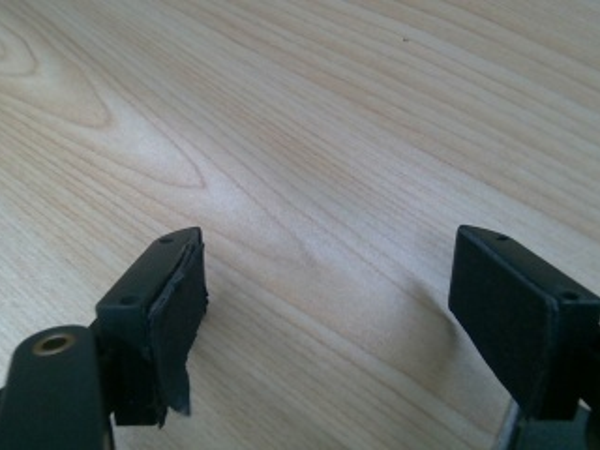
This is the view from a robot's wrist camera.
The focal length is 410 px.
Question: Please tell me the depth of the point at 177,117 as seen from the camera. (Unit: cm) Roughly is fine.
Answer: That's 14 centimetres.

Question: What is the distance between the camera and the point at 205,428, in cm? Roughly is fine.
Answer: The point at 205,428 sits about 10 centimetres away.

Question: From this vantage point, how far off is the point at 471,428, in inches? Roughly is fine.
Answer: Roughly 4 inches.

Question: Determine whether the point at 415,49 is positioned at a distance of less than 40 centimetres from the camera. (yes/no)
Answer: Yes.

